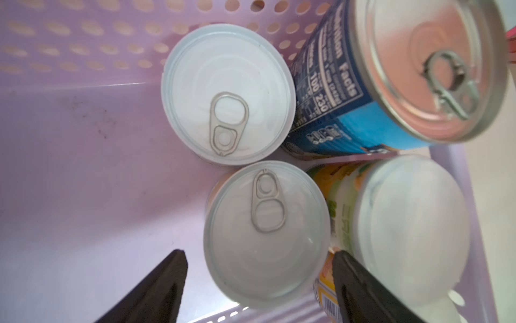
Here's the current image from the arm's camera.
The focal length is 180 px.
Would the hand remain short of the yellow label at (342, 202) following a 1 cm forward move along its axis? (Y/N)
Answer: Y
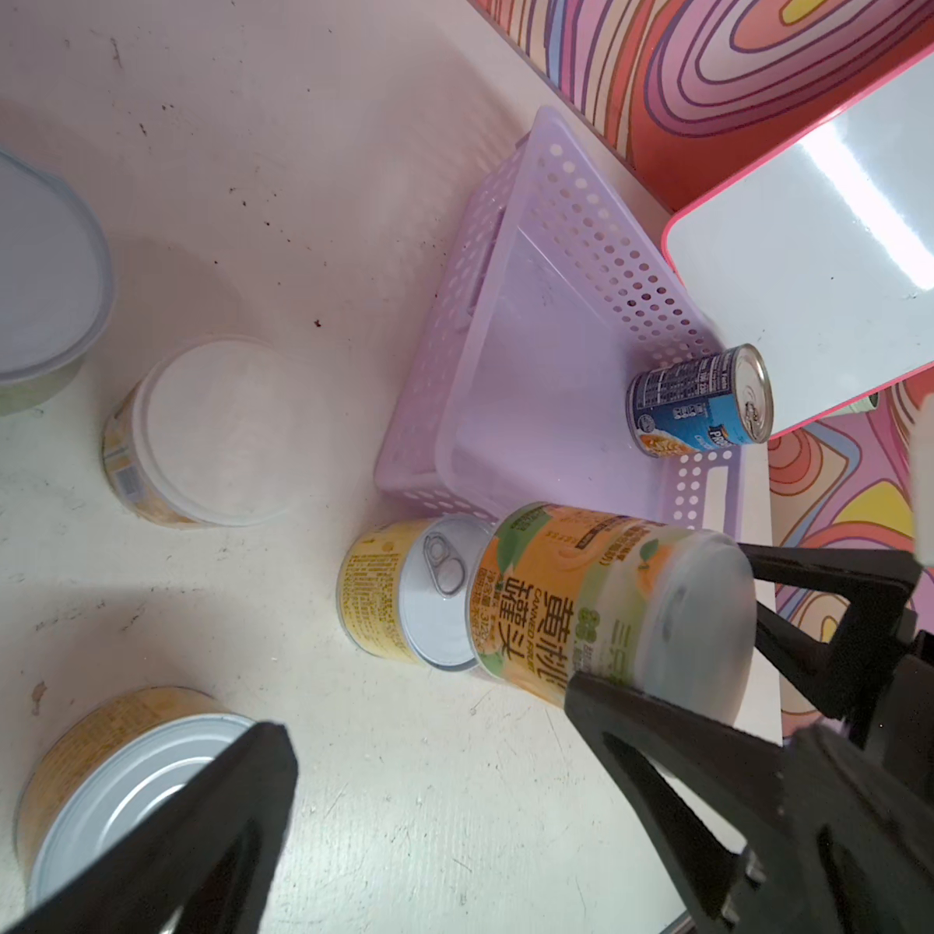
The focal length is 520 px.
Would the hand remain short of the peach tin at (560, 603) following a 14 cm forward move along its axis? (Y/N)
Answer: N
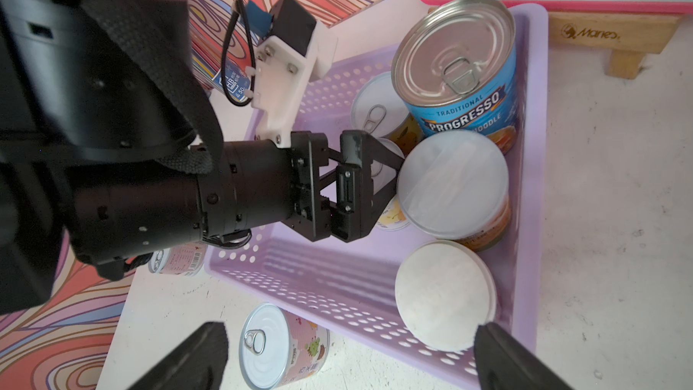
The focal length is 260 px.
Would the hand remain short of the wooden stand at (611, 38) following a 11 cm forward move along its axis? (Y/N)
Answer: Y
